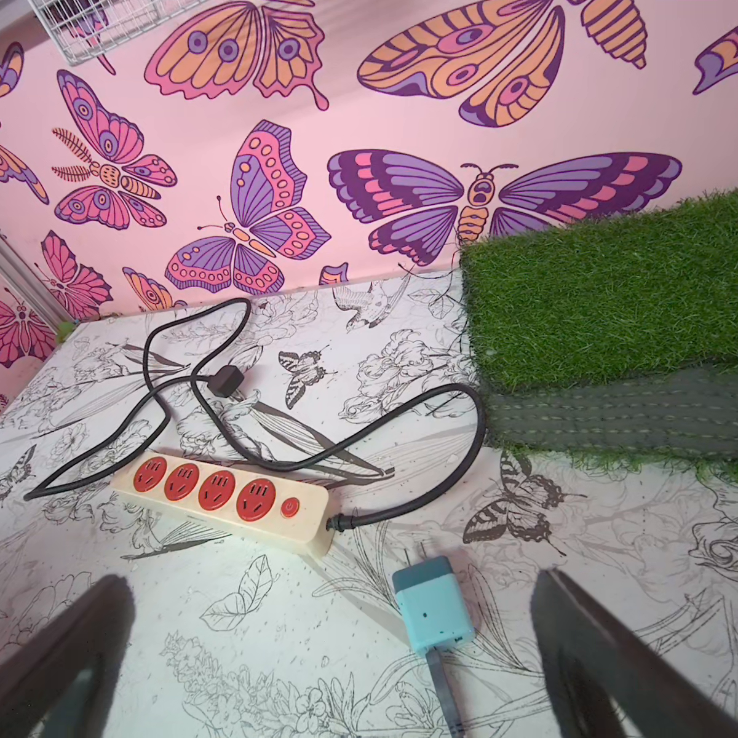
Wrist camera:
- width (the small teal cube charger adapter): 41 mm
